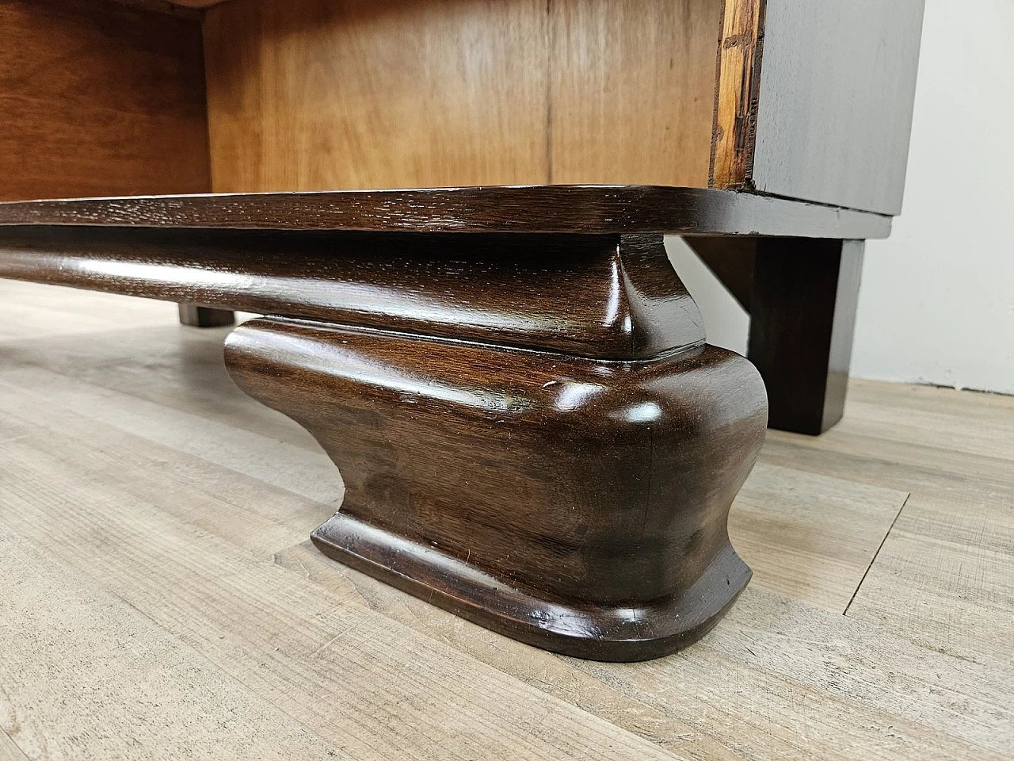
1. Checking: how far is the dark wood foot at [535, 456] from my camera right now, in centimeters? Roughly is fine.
38 cm
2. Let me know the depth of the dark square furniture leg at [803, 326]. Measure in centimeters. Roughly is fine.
68 cm
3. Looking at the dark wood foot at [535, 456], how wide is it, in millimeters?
217 mm
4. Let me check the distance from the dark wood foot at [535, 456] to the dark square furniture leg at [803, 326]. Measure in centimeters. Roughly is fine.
37 cm
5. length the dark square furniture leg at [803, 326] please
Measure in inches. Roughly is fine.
6 in
